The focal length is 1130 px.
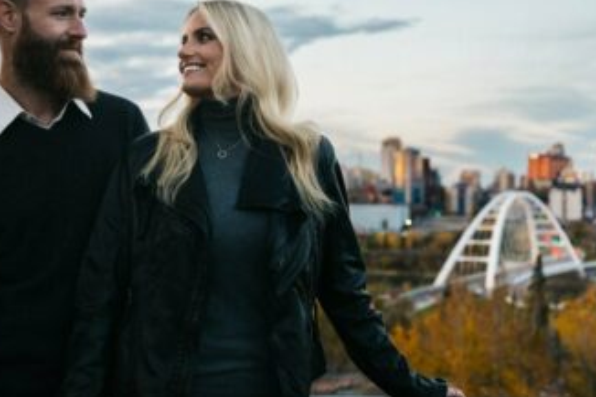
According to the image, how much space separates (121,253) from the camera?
2716 mm

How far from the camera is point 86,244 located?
2766 mm

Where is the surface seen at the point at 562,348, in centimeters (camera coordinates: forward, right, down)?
(5520, 1296, 736)

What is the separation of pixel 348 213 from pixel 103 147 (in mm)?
642

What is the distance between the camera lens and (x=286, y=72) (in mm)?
2782

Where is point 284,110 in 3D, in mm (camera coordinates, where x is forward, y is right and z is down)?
(2779, -34, -216)

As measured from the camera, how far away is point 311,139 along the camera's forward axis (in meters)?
2.82

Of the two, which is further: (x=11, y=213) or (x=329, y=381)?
(x=329, y=381)

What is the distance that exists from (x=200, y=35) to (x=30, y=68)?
0.44m

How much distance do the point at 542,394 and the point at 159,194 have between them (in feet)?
157

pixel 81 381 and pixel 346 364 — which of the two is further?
pixel 346 364

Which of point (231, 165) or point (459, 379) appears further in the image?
point (459, 379)

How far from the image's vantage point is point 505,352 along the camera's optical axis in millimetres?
51828

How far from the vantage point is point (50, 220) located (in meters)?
2.74

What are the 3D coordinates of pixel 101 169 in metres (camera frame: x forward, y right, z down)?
(2.83, -0.49, -0.07)

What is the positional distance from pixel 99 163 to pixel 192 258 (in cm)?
40

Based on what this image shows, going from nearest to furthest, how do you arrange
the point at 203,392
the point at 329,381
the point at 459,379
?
the point at 203,392
the point at 459,379
the point at 329,381

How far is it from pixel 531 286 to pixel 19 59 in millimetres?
78280

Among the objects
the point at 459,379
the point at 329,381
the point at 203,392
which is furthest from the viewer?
the point at 329,381

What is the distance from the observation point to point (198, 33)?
2.75 metres

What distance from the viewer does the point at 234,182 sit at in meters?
2.72

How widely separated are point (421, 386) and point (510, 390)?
47113 millimetres

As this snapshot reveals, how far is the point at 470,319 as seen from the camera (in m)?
54.0
